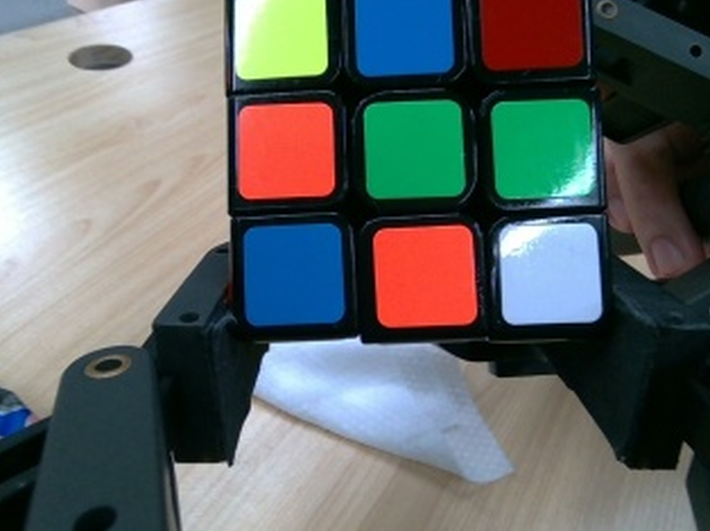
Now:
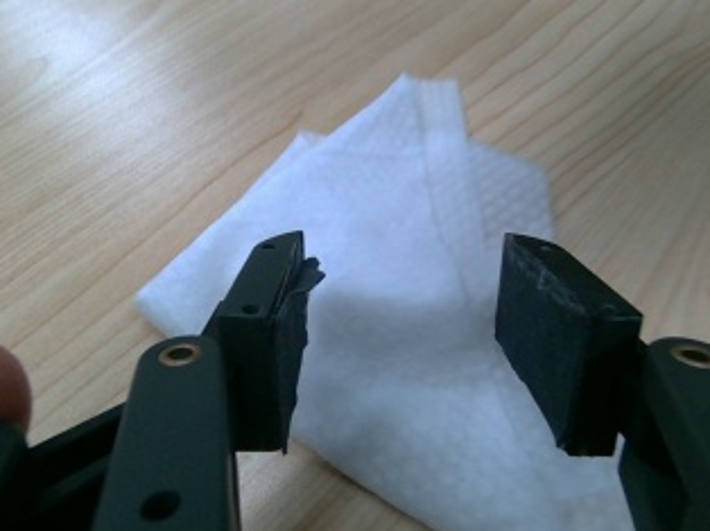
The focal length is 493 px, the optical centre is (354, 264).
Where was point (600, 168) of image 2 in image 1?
hidden
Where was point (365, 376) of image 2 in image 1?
[338, 384]
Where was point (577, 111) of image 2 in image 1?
hidden
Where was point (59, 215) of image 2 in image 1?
[133, 319]
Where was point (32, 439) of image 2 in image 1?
hidden
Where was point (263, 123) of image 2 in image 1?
hidden
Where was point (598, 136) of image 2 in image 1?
hidden
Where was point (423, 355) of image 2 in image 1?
[366, 371]
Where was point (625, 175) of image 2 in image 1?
hidden
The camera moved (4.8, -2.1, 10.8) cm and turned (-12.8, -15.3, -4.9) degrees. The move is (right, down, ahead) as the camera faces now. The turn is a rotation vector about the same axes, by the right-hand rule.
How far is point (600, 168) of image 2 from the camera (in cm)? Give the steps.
In image 1: hidden, so can't triangulate
Depth by eye: about 14.5 cm
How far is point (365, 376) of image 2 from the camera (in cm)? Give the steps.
In image 1: (338, 384)
Lens distortion: small
Corrected for the turn = (338, 384) rotated by (12.8, 15.3, 4.9) degrees = (465, 277)
Shift in x = 465 - 365 = 100 px
Pixels from centre = 465 - 354 = 111 px
Depth = (focal length * move right - pixels from centre * move ahead) / shift = (493 * 4.8 - 111 * 10.8) / 100 = (2366.4 - 1198.8) / 100 = 1167.6 / 100 = 11.7 cm
